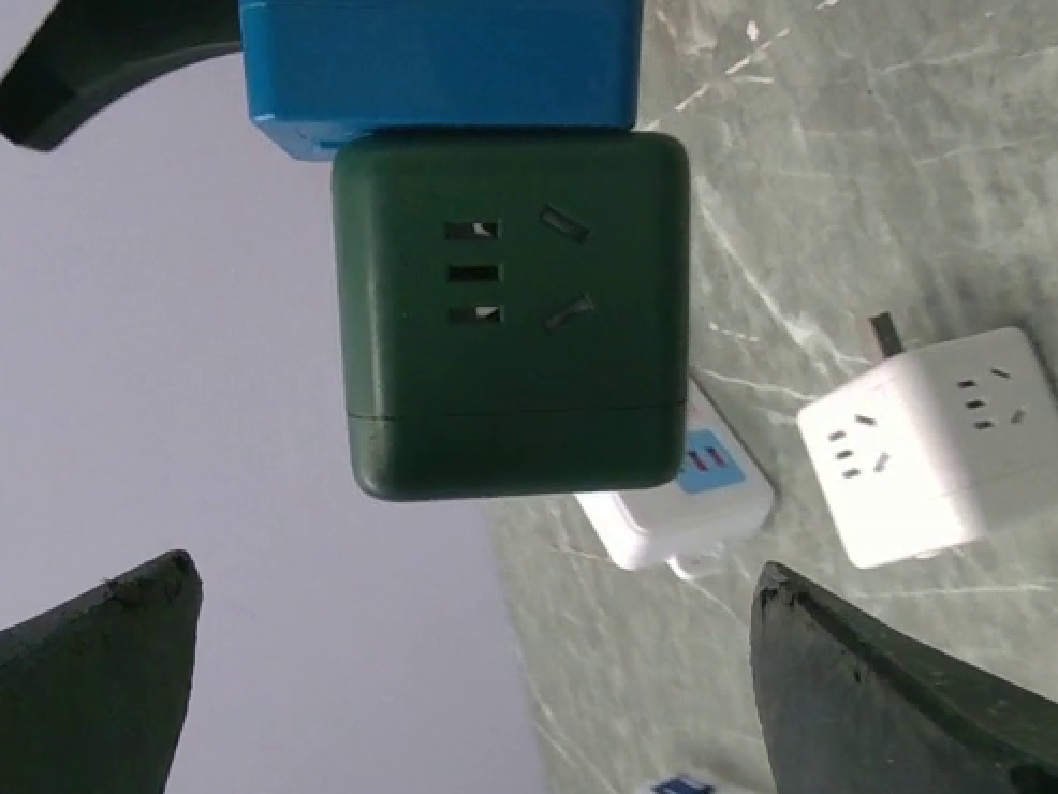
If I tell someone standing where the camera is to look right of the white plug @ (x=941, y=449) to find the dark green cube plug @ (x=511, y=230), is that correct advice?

no

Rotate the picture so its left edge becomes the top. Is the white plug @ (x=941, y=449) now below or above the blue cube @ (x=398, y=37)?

below

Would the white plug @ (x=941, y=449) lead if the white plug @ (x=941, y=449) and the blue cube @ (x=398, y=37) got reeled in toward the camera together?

no

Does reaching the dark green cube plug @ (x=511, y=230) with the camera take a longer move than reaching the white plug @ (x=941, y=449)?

no

